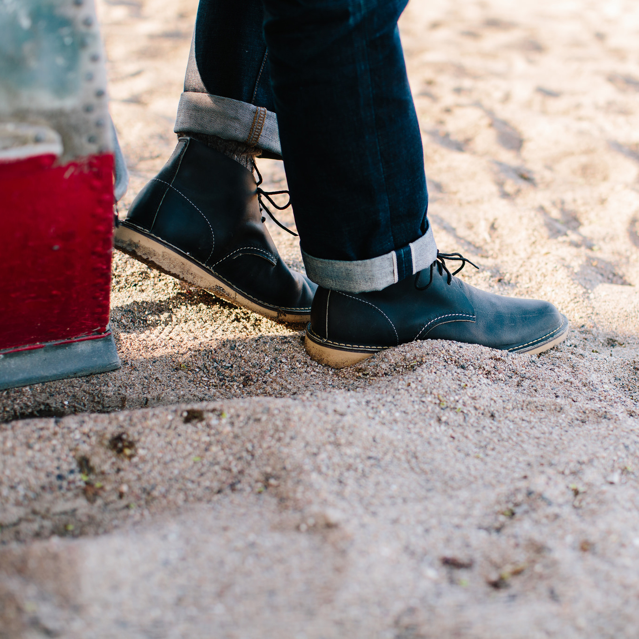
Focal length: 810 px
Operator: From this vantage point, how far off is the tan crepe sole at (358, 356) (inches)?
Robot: 36.2
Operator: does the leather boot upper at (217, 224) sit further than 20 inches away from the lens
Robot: yes
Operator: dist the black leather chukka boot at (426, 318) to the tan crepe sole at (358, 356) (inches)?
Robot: 3.5
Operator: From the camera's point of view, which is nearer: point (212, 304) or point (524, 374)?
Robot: point (524, 374)
